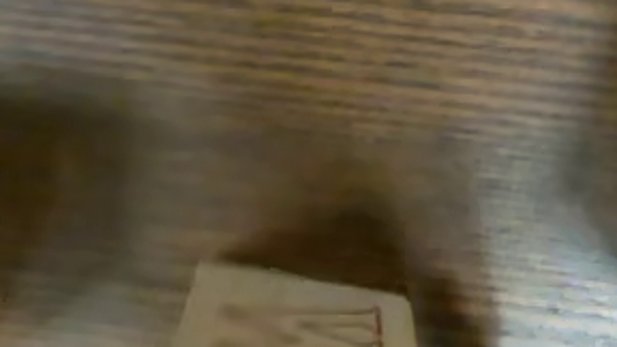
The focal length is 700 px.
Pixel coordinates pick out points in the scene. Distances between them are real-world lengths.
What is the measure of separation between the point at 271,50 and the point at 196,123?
0.014 metres

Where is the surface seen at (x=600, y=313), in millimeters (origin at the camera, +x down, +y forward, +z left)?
(19, 98, -40)

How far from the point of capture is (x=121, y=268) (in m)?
0.098

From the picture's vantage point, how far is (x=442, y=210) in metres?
0.092

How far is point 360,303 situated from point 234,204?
2.1 cm

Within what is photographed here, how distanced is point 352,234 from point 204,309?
0.88 inches

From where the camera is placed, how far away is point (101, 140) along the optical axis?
0.296 ft

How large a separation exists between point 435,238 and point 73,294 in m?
0.052

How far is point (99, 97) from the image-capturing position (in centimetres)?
8.8

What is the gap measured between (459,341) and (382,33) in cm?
4.6

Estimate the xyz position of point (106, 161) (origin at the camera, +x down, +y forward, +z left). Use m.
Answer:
(-0.002, 0.092, 0.027)

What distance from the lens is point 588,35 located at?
83 millimetres

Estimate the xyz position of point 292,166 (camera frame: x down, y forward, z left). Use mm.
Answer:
(-1, 91, 2)

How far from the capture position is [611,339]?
99mm

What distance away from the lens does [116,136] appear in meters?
0.090

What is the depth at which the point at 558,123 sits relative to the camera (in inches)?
3.44

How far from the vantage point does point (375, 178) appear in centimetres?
9.1

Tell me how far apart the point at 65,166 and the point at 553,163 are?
0.064 m
